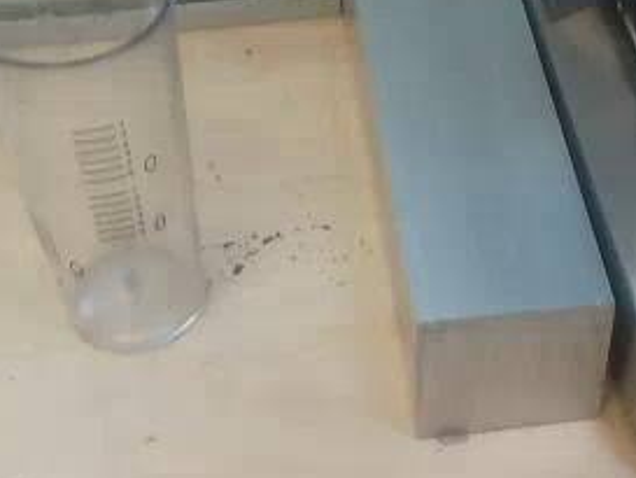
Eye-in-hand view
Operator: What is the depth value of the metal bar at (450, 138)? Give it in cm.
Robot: Seen from the camera, the metal bar at (450, 138) lies at a depth of 39.0 cm.
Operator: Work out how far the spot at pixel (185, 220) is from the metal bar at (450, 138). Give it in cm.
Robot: The actual distance between the spot at pixel (185, 220) and the metal bar at (450, 138) is close to 7.6 cm.
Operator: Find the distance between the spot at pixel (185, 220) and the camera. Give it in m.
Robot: The distance between the lens and the spot at pixel (185, 220) is 0.381 m.
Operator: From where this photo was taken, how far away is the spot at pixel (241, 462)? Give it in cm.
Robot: Measured from the camera, the spot at pixel (241, 462) is 37.7 cm away.
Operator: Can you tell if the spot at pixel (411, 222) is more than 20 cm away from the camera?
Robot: Yes
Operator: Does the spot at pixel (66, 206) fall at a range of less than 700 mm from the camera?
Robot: Yes
